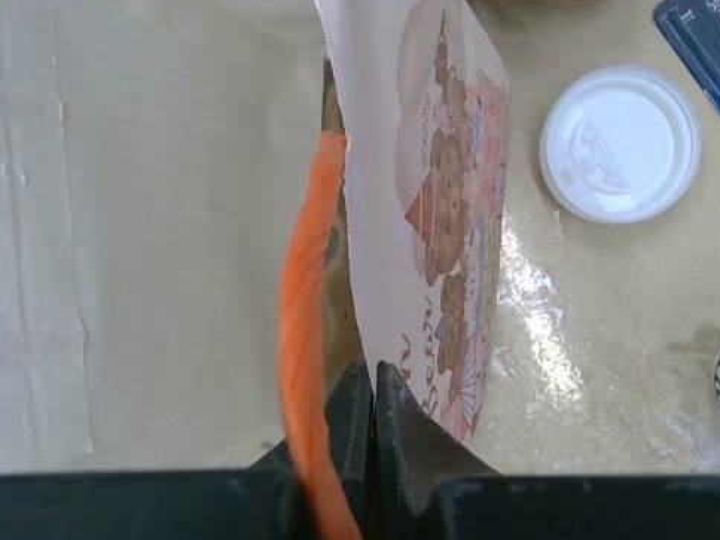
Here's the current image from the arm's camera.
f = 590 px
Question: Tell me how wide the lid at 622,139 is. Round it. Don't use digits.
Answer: nine centimetres

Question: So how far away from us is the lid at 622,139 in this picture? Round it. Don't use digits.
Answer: thirty-five centimetres

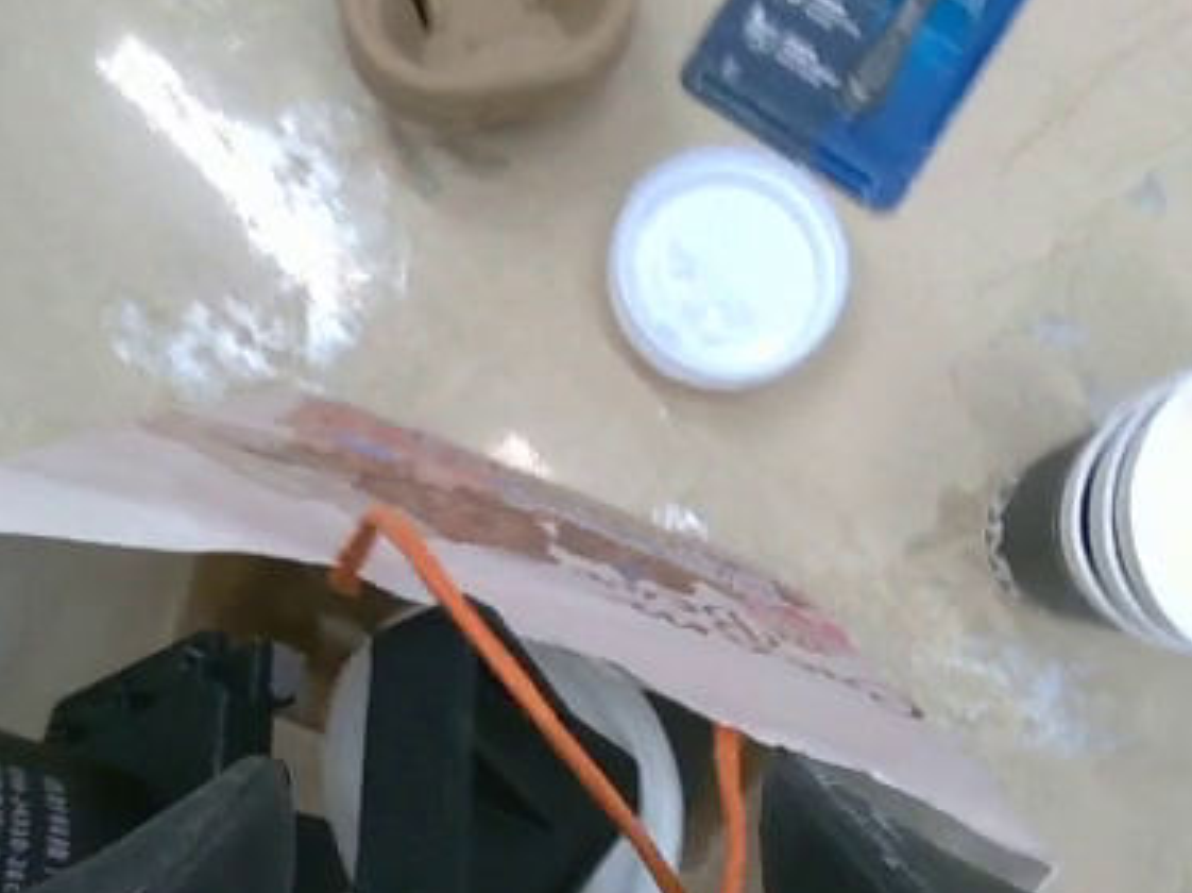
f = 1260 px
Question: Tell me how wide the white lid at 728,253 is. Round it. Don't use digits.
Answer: nine centimetres

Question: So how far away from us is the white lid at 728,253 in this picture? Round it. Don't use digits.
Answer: forty-nine centimetres

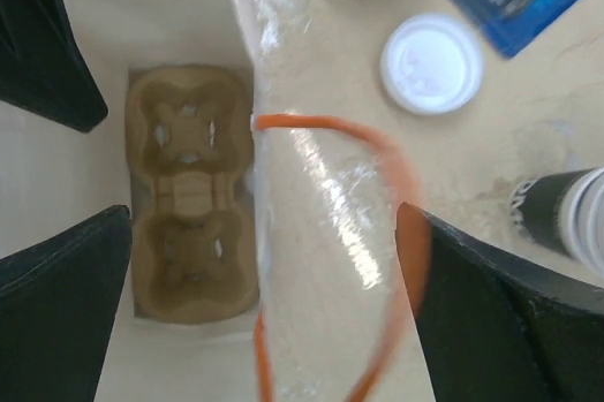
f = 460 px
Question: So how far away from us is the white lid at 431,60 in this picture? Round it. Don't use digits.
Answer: forty-two centimetres

